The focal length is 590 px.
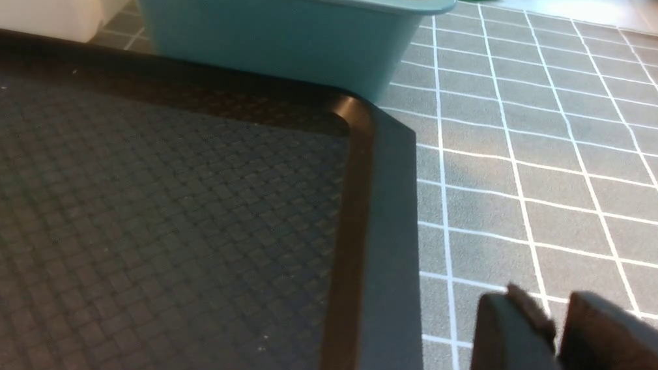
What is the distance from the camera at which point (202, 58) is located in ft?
1.441

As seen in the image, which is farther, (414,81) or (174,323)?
(414,81)

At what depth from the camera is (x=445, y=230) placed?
0.357 metres

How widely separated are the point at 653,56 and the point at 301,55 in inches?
16.55

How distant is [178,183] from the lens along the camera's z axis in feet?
1.121

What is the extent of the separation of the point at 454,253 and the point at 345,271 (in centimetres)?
7.5

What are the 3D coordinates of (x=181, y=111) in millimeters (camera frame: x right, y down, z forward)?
(-99, -50, 398)

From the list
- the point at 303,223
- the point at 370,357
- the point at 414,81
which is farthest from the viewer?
the point at 414,81

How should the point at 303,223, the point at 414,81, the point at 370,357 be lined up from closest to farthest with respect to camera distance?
the point at 370,357
the point at 303,223
the point at 414,81

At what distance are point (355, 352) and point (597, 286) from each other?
0.578ft

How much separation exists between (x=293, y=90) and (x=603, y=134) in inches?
10.01

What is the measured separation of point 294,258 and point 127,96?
17.6 cm

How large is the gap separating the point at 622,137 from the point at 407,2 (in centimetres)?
23.3

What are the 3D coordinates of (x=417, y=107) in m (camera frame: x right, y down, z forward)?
(0.070, -0.061, 0.464)

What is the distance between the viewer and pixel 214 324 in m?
0.271

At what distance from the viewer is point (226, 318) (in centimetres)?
27.6

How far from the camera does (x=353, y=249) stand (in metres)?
0.306

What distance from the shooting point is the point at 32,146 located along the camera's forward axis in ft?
1.123

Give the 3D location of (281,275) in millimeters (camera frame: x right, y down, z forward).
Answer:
(-24, 46, 302)

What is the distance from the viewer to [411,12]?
0.366m

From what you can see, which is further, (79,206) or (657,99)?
(657,99)

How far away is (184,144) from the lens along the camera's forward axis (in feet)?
1.215

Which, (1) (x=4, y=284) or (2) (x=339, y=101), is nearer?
(1) (x=4, y=284)
